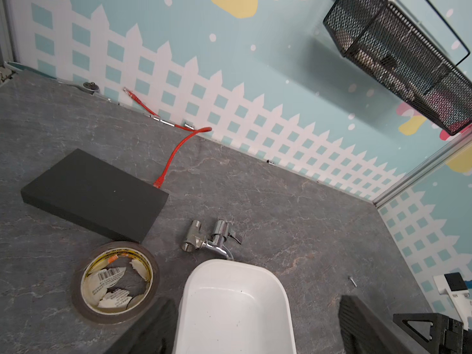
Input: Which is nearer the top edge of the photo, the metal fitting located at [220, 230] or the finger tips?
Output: the metal fitting located at [220, 230]
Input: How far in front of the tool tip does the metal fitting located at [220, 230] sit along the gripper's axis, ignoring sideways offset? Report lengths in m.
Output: 0.264 m
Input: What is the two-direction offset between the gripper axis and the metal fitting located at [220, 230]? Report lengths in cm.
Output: left: 6.3 cm / down: 15.9 cm
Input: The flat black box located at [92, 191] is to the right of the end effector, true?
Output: no
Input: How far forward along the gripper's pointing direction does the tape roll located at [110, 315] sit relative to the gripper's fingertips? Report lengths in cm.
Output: 10.3 cm
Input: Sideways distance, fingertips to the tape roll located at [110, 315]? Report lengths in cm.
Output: left: 17.2 cm
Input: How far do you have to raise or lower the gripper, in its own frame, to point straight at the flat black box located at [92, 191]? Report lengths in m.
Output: down: 0.063 m
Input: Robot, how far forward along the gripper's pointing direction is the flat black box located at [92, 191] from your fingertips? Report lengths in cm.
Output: 22.5 cm
